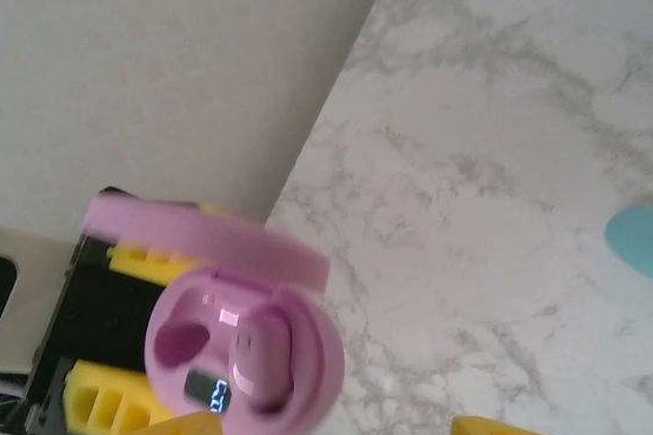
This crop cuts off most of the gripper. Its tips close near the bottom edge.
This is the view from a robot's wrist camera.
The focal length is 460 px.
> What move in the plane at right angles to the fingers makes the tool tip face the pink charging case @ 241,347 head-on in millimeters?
left: 22 and up: 9
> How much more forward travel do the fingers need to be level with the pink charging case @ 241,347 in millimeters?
15
